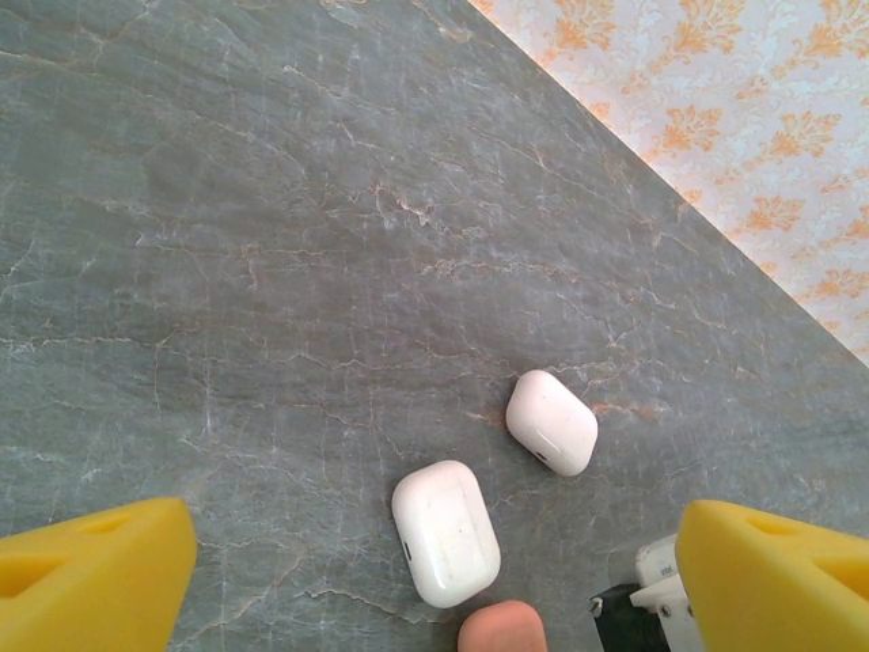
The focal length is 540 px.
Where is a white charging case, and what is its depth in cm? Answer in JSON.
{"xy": [439, 508], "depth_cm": 23.6}
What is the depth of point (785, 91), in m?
0.441
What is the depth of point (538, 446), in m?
0.289
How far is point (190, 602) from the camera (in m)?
0.190
